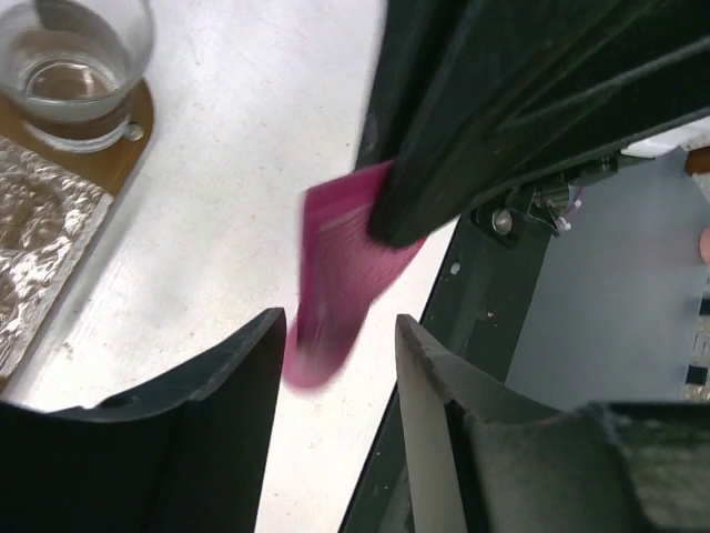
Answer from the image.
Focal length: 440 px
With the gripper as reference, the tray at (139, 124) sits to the left.
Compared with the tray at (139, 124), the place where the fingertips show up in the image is lower.
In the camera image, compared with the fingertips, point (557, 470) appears lower.
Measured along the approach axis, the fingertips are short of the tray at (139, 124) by 18.7 cm.
